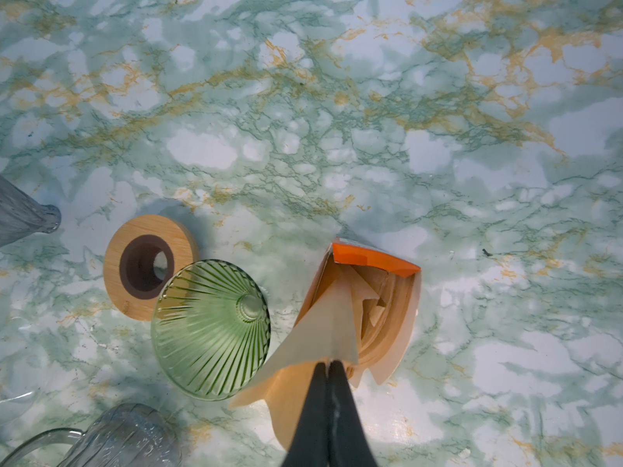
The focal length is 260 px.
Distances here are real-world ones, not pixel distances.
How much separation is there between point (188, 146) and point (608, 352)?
45.0 centimetres

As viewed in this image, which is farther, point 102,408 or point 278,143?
point 102,408

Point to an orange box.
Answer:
(375,259)

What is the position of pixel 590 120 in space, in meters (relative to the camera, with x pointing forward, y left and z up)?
(0.226, -0.261, 0.100)

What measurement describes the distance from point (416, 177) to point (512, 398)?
8.20 inches

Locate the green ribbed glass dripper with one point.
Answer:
[210,327]

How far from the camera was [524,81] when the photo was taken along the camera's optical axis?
0.238 metres

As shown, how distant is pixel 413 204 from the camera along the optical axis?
25.2 cm

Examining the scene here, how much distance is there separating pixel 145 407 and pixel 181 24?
397 millimetres

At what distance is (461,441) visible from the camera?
0.234 metres

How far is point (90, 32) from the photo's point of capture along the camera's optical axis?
33.3 centimetres

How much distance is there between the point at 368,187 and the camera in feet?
0.856

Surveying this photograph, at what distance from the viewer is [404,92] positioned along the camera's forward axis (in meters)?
0.259

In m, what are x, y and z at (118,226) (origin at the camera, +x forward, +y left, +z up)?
(0.313, 0.220, 0.008)

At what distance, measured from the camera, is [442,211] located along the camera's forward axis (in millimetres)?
247

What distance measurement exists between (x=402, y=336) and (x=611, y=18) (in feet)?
1.142

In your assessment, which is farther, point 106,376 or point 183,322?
point 106,376

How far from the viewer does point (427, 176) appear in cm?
25.1

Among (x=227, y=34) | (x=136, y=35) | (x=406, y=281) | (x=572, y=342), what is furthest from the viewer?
(x=136, y=35)
